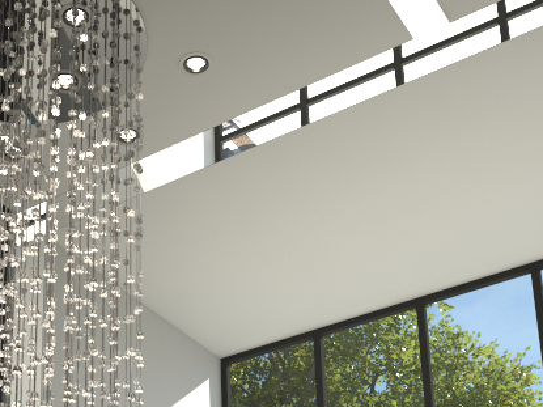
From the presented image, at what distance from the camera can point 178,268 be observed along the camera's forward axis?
835 cm

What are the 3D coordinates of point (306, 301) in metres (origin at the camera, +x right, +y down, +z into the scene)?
(0.28, 0.74, 8.85)

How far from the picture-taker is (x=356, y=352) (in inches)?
353

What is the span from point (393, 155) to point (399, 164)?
11cm

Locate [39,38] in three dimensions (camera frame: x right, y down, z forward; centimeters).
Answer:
(-124, -85, 636)

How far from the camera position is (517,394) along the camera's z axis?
26.7ft

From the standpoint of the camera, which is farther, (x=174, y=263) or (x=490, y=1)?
(x=174, y=263)

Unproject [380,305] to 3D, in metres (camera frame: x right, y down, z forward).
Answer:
(0.84, 0.78, 8.97)

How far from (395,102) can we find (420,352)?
236cm

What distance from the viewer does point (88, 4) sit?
244 inches

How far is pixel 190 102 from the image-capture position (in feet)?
22.6

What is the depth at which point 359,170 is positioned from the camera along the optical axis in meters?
7.52

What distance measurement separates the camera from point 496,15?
21.3 feet

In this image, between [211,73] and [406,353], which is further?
[406,353]

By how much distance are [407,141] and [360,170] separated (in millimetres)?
369

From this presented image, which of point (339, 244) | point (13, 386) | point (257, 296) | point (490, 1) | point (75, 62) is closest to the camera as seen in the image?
point (75, 62)

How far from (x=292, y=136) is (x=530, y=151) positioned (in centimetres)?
148

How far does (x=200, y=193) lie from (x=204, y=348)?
85.1 inches

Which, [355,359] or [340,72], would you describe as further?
[355,359]

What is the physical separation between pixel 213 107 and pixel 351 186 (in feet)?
3.93

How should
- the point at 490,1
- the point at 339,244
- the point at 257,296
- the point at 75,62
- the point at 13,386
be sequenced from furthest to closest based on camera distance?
the point at 257,296 → the point at 339,244 → the point at 13,386 → the point at 490,1 → the point at 75,62

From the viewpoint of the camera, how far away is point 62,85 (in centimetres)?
668

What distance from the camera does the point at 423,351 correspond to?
8.64 meters
